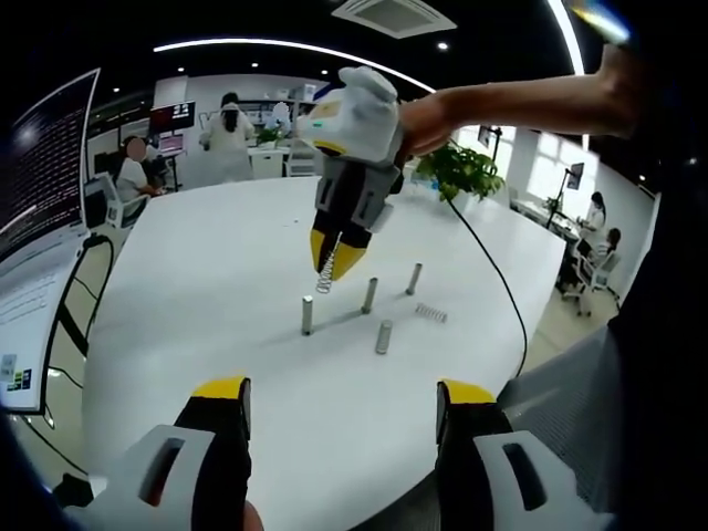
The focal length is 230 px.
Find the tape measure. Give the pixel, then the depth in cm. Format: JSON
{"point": null, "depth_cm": null}
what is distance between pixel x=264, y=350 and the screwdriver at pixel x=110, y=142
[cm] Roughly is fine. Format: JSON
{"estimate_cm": null}
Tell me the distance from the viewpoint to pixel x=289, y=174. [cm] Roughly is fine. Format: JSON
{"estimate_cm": 284}
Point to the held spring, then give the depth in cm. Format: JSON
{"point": [323, 278], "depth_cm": 26}
